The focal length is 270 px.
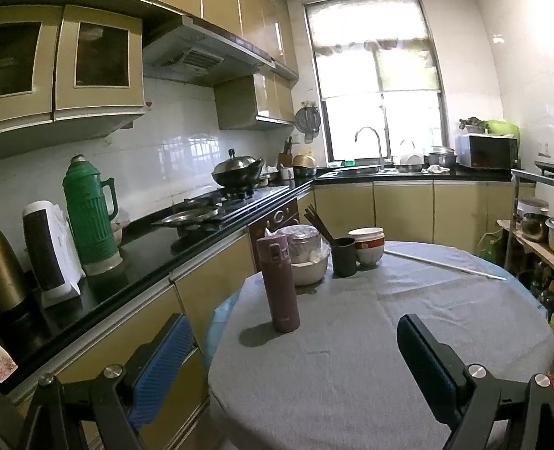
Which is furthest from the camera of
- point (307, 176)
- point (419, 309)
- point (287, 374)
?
point (307, 176)

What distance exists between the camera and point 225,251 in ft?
2.94

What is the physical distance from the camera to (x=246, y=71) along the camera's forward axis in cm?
149.4

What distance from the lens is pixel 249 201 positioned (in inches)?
49.55

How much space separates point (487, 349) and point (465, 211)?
4.786 ft

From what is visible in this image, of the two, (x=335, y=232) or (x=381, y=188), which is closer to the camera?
(x=381, y=188)

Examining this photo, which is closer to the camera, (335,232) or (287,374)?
(287,374)

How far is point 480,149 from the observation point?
1441 millimetres

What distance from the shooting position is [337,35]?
197.4 centimetres

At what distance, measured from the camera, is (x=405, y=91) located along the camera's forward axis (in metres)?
1.93

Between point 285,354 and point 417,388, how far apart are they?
0.881 ft

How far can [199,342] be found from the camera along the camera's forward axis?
2.429 feet

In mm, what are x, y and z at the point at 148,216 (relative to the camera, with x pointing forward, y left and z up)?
(1218, 644, 50)

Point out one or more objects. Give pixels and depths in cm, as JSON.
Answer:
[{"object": "black counter", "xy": [142, 257], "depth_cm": 71.6}, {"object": "round table", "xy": [380, 378], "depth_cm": 38.1}, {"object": "thin white rod", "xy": [444, 264], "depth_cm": 71.3}, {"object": "red-and-white bowl", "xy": [368, 243], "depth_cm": 77.3}, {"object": "purple flask", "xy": [280, 282], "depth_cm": 53.7}]

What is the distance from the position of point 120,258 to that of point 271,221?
2.300ft

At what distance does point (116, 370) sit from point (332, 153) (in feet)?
8.10

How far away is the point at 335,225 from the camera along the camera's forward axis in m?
1.88

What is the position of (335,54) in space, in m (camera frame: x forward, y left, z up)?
(2.043, -0.510, 1.588)
